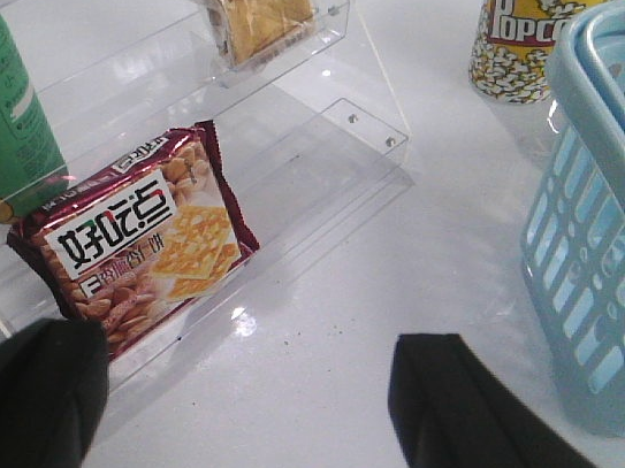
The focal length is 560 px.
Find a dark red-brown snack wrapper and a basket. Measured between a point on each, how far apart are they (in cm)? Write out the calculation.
Dark red-brown snack wrapper: pixel (145, 238), depth ≈ 36.1 cm
Basket: pixel (572, 240), depth ≈ 35.0 cm
Difference across the image ≈ 26.5 cm
Depth difference = 36.1 - 35.0 = 1.1 cm
Total distance = √(difference across the image² + depth difference²) = √(26.5² + 1.1²) = 26.5 cm
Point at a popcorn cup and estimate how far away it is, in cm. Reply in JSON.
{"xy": [524, 18], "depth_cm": 48.4}
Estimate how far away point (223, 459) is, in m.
0.36
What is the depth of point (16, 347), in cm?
9.6
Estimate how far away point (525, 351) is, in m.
0.40
